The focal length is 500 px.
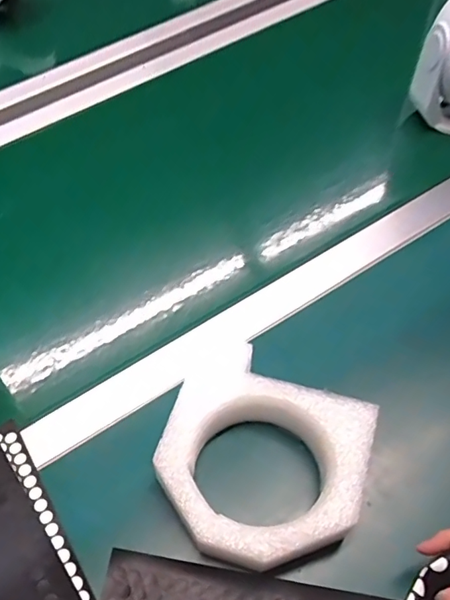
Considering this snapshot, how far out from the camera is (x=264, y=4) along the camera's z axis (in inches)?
35.53

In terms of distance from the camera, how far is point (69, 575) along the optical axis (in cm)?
31.0

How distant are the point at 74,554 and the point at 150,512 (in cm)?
6.5

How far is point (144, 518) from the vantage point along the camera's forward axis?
348 mm

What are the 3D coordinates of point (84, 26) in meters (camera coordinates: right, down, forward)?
(-0.373, -0.664, 1.463)

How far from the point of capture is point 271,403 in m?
0.38

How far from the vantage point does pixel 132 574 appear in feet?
1.01

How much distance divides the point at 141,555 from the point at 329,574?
5.27 inches

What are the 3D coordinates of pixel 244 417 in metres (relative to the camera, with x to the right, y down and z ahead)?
(0.016, 0.098, 0.387)

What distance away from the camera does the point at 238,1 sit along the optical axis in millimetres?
931

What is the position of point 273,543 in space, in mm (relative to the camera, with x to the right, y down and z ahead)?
(32, 160, 298)

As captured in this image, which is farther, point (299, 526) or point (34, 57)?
point (34, 57)

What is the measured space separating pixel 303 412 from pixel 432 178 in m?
0.53

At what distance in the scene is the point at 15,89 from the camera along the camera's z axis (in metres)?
0.82

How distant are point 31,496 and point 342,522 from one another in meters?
0.23

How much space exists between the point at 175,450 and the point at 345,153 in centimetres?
81.0

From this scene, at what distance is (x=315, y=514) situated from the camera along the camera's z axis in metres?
0.31

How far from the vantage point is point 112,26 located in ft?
4.62

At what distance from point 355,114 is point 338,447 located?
754 mm
